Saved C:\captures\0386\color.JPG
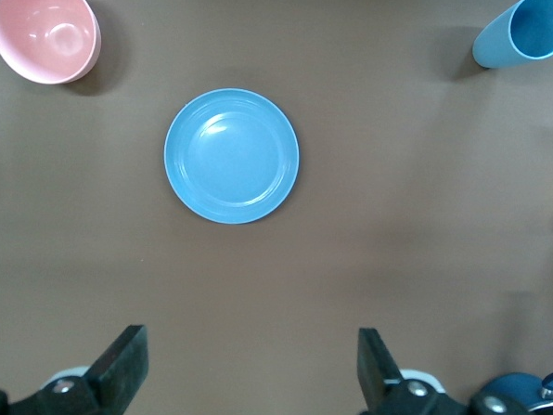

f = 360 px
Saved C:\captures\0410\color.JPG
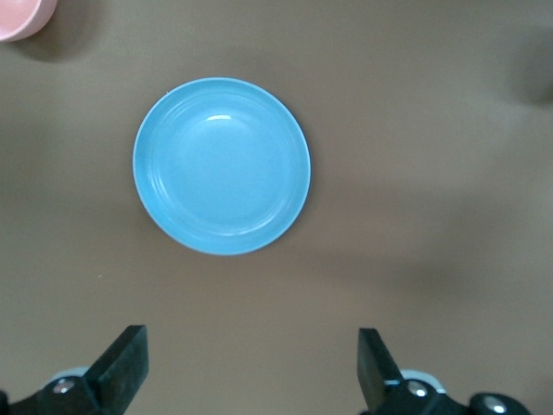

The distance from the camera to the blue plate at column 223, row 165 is 42 cm.
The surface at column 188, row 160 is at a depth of 42 cm.
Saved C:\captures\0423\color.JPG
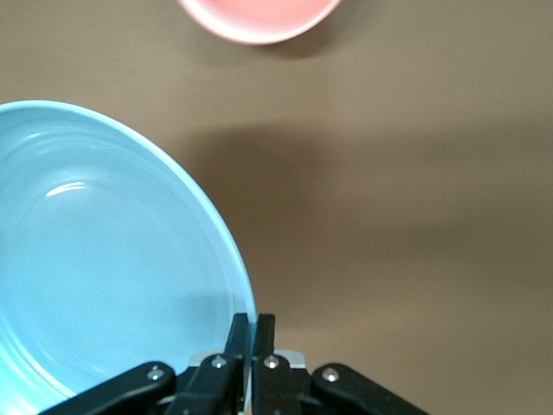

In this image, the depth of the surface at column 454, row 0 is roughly 27 cm.
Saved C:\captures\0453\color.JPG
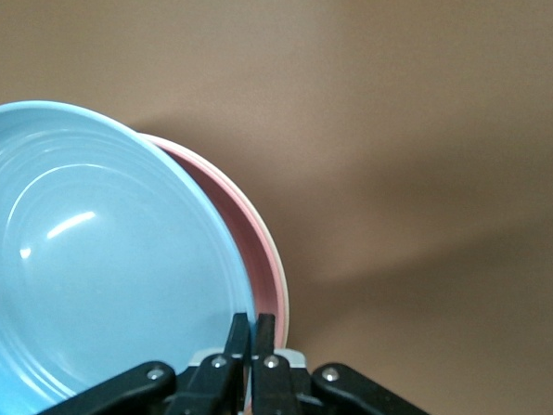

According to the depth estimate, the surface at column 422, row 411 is 9 cm from the camera.
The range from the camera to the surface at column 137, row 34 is 22 cm.
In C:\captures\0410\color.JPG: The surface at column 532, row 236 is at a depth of 42 cm.
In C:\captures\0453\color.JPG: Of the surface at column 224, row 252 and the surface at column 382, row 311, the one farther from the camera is the surface at column 382, row 311.
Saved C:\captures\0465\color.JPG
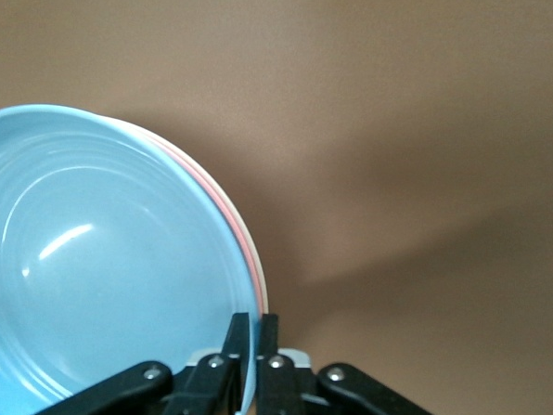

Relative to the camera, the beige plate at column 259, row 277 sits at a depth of 16 cm.
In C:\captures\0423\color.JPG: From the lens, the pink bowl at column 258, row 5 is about 28 cm away.
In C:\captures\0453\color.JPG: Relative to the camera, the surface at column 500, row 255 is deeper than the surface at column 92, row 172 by 3 cm.
